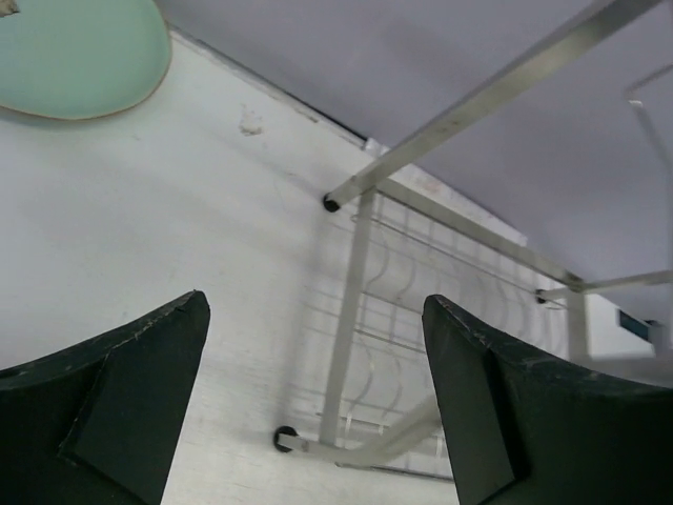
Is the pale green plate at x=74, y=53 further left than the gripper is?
yep
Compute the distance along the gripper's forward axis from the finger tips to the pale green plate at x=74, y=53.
30.9 centimetres
